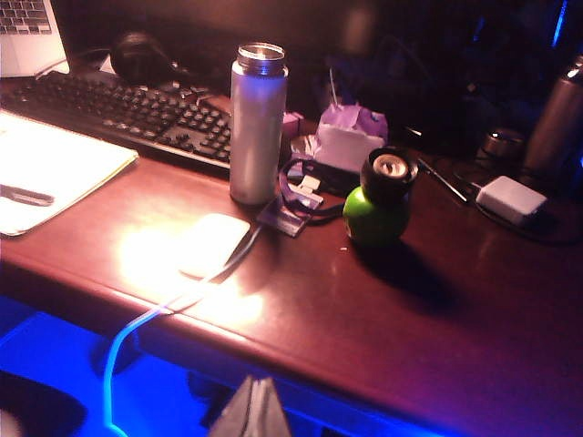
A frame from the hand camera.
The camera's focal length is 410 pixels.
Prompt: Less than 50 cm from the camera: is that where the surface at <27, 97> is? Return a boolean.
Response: False

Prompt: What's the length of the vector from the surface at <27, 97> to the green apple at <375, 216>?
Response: About 628 mm.

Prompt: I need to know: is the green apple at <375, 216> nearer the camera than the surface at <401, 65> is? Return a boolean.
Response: True

